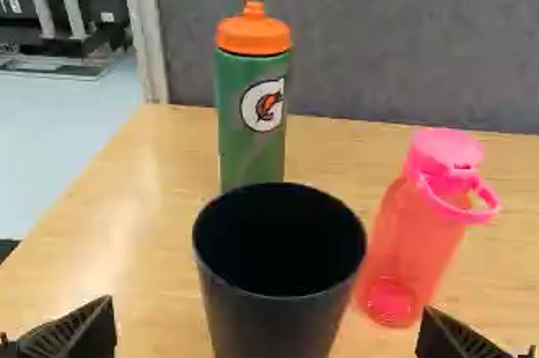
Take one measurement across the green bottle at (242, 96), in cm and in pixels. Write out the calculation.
Actual size ≈ 7.1 cm
Endpoints: (214, 96), (285, 96)
Size in pixels = 285 - 214 = 71 px
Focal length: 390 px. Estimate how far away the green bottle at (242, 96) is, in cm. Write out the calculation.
Distance from the camera = focal length × actual size / size in pixels = 390 × 7.1 / 71 = 39.0 cm
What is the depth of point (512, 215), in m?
0.489
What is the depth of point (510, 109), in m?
0.659
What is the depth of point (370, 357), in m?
0.334
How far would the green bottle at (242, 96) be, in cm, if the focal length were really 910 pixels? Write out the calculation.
Distance from the camera = focal length × actual size / size in pixels = 910 × 7.1 / 71 = 91.0 cm
